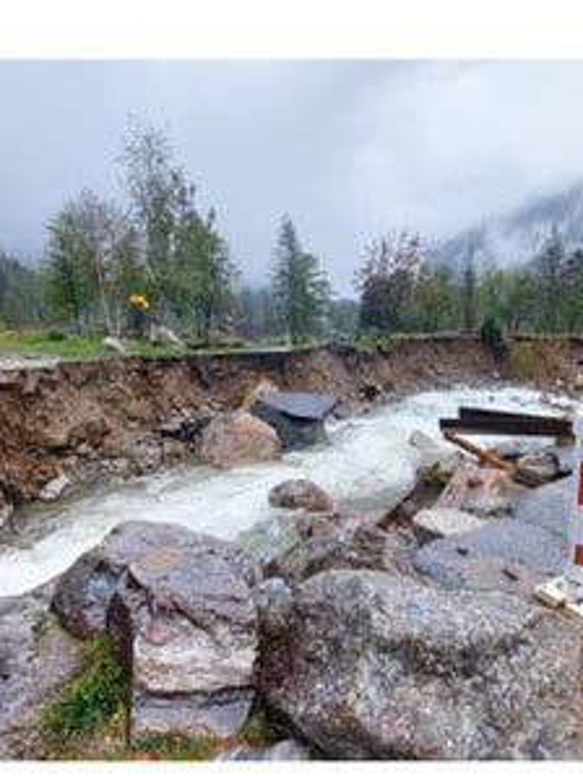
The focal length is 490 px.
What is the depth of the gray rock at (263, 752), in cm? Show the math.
Edge pixels: (217, 754), (311, 753)
True span ≈ 35.5 cm
Span in pixels = sqrt((311 - 217)^2 + (754 - 753)^2) = 94 px
Distance from the camera = focal length * true span / span in pixels = 490 * 35.5 / 94 = 185.1 cm
